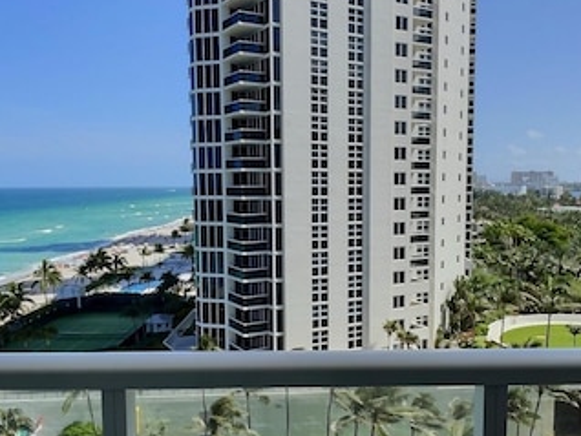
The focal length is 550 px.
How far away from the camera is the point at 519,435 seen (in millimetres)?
1360

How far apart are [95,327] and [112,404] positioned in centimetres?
546

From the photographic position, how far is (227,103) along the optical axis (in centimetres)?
1198

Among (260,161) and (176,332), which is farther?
(260,161)

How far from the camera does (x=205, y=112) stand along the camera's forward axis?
480 inches

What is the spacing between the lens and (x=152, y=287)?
8.30m

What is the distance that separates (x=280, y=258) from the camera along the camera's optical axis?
9982 millimetres

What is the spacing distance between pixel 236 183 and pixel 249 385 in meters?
9.45

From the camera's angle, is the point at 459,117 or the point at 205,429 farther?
the point at 459,117

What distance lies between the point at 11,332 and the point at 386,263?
6.68 metres

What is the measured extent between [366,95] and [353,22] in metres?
1.73

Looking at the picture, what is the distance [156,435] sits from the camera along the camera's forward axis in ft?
4.67

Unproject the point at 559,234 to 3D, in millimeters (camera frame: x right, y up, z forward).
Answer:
(2657, -166, 5261)

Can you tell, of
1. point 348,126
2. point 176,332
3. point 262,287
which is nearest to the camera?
point 176,332

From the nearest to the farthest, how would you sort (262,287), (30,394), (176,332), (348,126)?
1. (30,394)
2. (176,332)
3. (262,287)
4. (348,126)

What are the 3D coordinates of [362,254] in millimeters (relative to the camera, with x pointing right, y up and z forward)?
(1464, -744, 10920)

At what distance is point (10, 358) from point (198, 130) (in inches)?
410

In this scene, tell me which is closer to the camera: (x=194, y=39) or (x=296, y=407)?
(x=296, y=407)

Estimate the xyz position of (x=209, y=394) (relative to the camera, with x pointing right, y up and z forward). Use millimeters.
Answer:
(-200, -444, 1371)

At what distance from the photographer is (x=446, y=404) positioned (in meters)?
1.38

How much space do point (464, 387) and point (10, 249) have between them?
40.6 feet

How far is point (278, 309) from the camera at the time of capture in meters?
9.91

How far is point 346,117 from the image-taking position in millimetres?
11949
